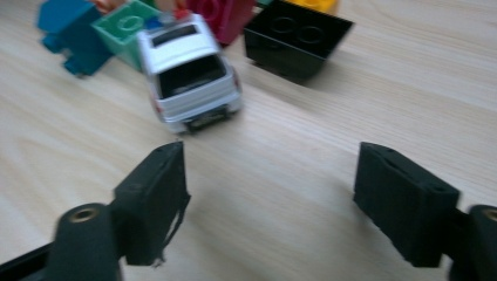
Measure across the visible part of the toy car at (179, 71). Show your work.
Real size ~ 3.3 cm
Opposite edges: (149, 83), (222, 55)
Apparent size = sqrt((222 - 149)**2 + (83 - 55)**2) = 78 px
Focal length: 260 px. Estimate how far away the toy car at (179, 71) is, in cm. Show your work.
Distance = focal length * real size / apparent size = 260 * 3.3 / 78 = 11.0 cm
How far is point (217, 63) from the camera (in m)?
0.11
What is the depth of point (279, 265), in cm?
9.5
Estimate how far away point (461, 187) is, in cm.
10.4
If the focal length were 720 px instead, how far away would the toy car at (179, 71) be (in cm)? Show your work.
Distance = focal length * real size / apparent size = 720 * 3.3 / 78 = 30.5 cm
